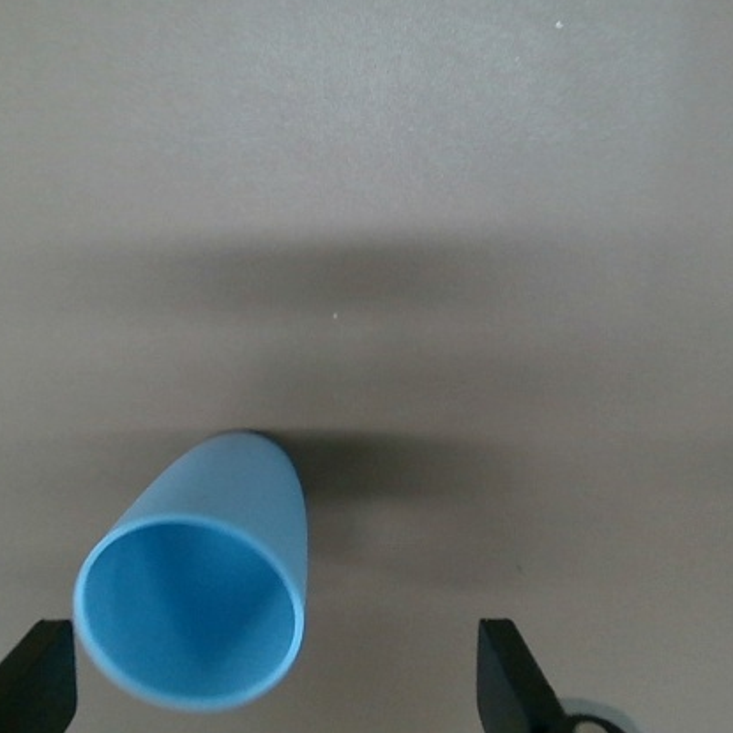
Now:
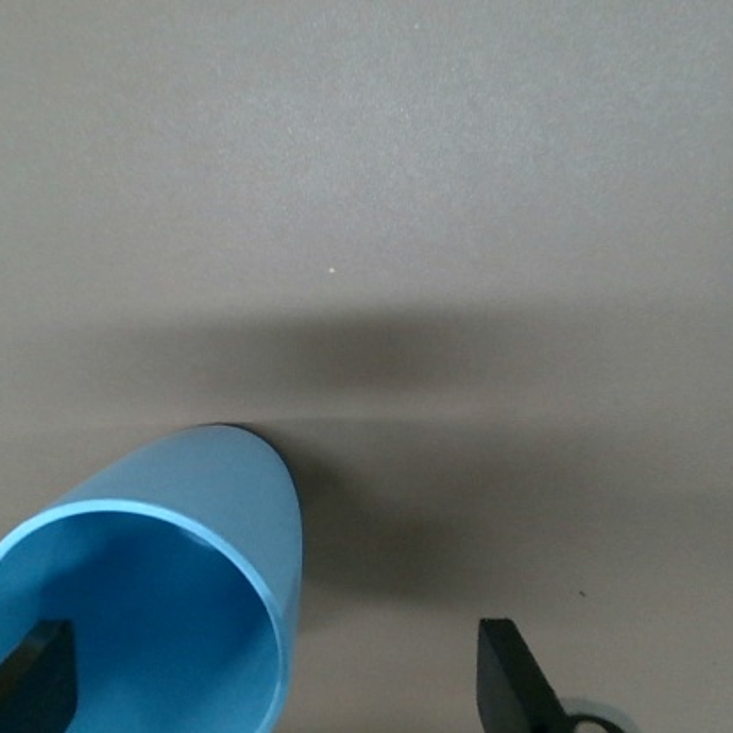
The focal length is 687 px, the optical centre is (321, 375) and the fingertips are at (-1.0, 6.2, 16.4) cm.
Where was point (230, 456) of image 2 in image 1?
[251, 463]
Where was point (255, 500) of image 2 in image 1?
[276, 497]
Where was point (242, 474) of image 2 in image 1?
[261, 479]
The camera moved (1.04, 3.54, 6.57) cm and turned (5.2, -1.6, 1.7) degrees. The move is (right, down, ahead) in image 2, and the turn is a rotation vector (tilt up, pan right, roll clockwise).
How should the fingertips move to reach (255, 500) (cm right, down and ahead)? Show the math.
Same point in image 1: (276, 497)
Lens distortion: small
With the camera's turn undone = (276, 497) rotated by (-5.2, 1.6, -1.7) degrees = (299, 563)
Disparity in y = 563 − 500 = 63 px
Pixels from centre = 563 − 375 = 188 px
Depth = (focal length × move down − pixels from centre × move ahead) / disparity = (687 × 3.54 − 188 × 6.57) / 63 = (2431.98 − 1235.16) / 63 = 1196.82 / 63 = 19.0 cm
Right of the camera = (x − centre x) × depth / focal length = (255 − 321) × 19.0 / 687 = -1.8 cm
Down from the camera = (y − centre y) × depth / focal length = (500 − 375) × 19.0 / 687 = 3.5 cm
From the fingertips = (right, down, depth) − fingertips = (-1.8, 3.5, 19.0) − (-1.0, 6.2, 16.4) = (-0.8, -2.7, 2.6) cm
Is that point where the fingertips would close? no
